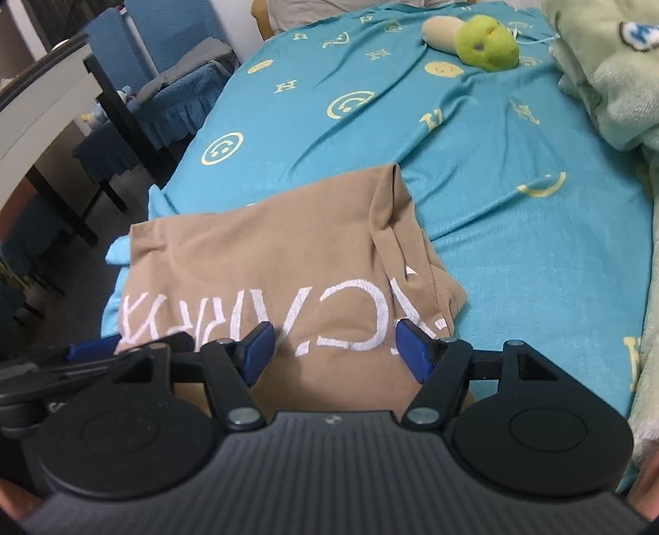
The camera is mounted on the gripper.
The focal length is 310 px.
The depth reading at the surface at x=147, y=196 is 1249 millimetres.
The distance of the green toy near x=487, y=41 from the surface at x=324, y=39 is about 447 millimetres.
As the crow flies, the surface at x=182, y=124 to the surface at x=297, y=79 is 693 millimetres.
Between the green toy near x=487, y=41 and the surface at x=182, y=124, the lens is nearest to the green toy near x=487, y=41.
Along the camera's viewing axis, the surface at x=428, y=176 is 272 millimetres out.
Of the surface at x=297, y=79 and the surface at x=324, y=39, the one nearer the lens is the surface at x=297, y=79.
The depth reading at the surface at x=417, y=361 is 108 millimetres.
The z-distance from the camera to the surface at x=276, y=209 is 221 millimetres.
